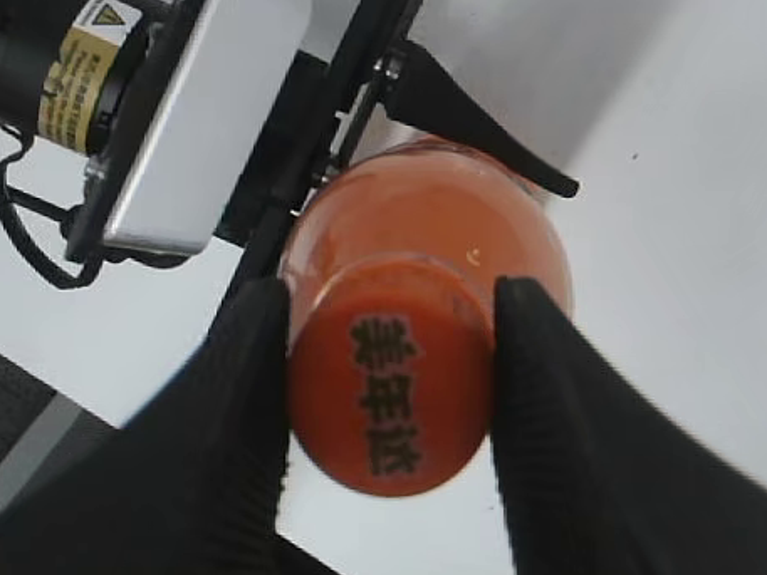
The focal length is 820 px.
Estimate how much forward motion is left before the fingertips come level with the bottle.
=> Depth-wise, along the approach, the bottle lies in front of the fingers by 0.014 meters.
fingers -> the label at pixel (99, 32): lateral, vertical, depth?
=> In the tool frame, the label at pixel (99, 32) is offset from the fingertips by 0.085 meters to the left, 0.009 meters up and 0.144 meters forward.
What planar nudge makes the fingers point straight at the bottle?
=> The planar move that aligns the end effector with the bottle is 0.001 meters to the right and 0.008 meters up.
What is the depth value of the orange cap?
=> Judging by eye, the orange cap is 0.114 meters from the camera.
